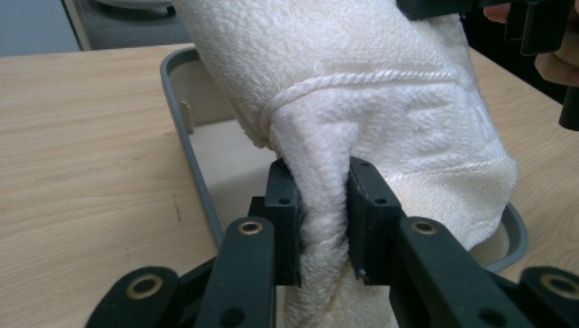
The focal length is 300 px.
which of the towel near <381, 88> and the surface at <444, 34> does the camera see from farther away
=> Probably the surface at <444, 34>.
